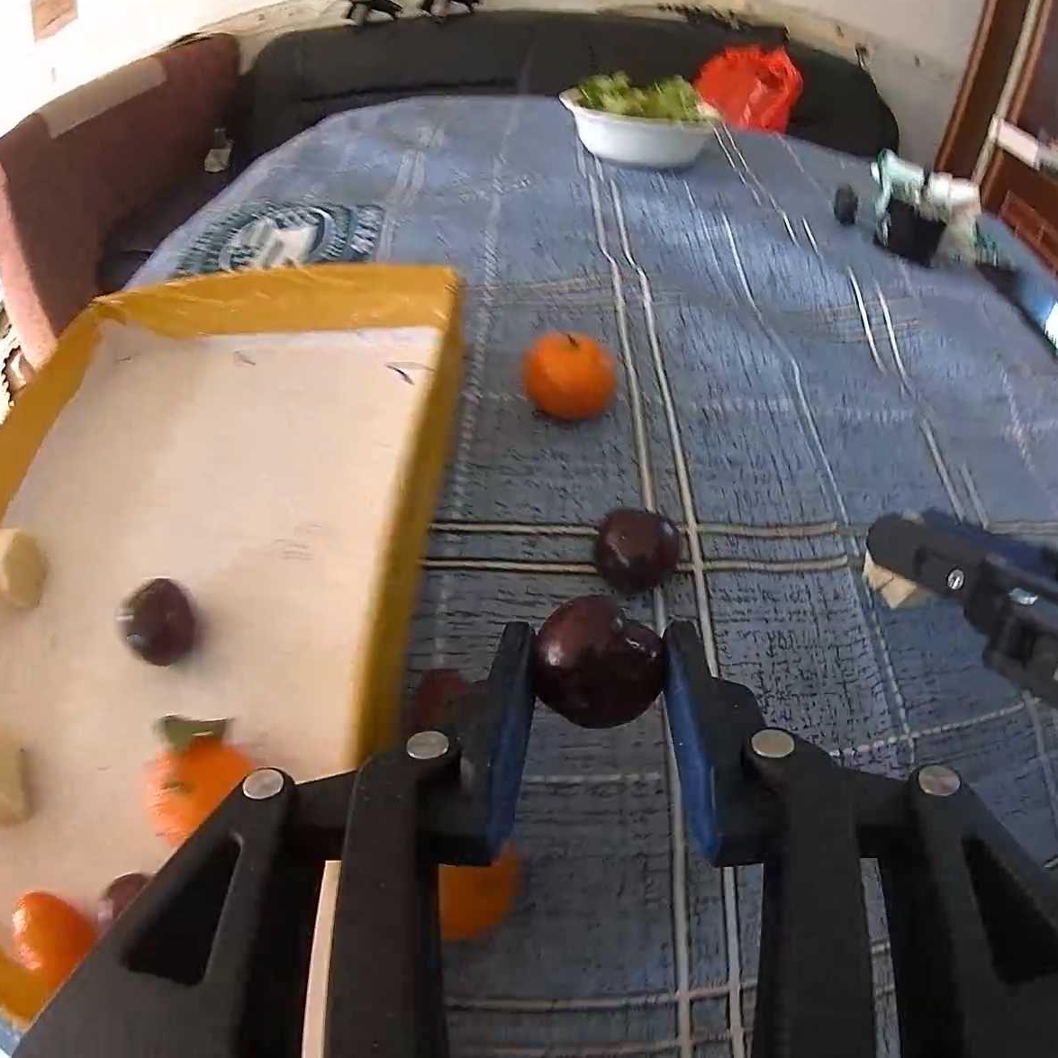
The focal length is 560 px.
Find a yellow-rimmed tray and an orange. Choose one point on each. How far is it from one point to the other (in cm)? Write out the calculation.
Yellow-rimmed tray: at (244, 438), depth: about 20.3 cm
Orange: at (569, 376), depth: about 21.3 cm
Gap across the image: about 14.3 cm
Depth gap = 21.3 - 20.3 = 1.0 cm
Total distance = sqrt(gap across the image^2 + depth gap^2) = sqrt(14.3^2 + 1.0^2) = 14.3 cm
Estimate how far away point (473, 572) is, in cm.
18.2
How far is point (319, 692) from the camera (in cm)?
14.6
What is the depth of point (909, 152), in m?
1.37
